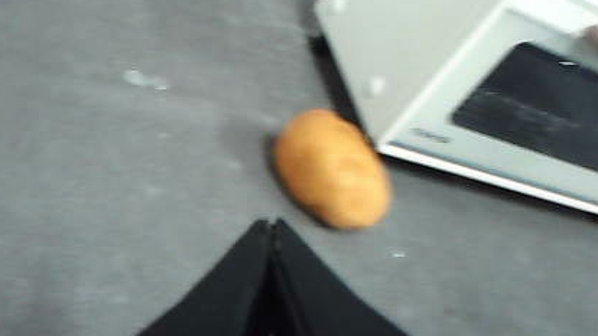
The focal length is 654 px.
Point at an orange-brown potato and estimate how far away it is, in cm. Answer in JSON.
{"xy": [331, 171], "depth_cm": 43.8}
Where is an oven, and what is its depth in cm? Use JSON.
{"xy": [519, 98], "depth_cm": 51.0}
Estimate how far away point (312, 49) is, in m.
0.65
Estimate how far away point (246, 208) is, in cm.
42.8
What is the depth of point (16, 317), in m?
0.29
